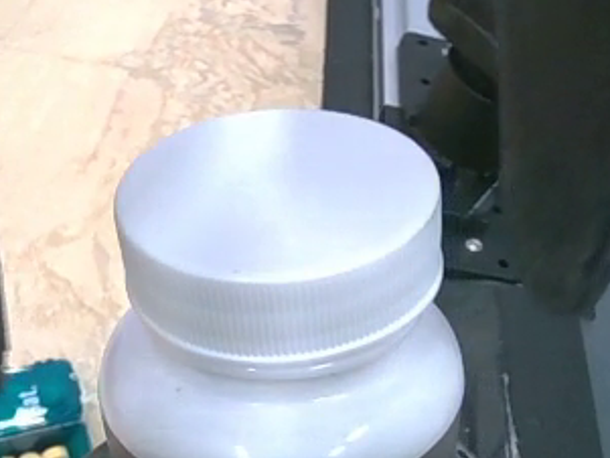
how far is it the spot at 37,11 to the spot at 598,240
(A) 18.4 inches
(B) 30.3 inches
(A) 18.4 inches
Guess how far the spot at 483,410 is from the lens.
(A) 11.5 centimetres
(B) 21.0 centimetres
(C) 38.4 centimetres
(C) 38.4 centimetres
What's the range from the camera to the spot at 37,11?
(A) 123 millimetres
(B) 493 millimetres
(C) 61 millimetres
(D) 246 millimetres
(B) 493 millimetres
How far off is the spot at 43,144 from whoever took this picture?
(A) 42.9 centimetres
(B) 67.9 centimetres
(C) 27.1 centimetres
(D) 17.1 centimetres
(A) 42.9 centimetres
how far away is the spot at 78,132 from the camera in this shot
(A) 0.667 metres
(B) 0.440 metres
(B) 0.440 metres
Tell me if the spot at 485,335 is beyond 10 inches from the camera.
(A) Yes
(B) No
(A) Yes
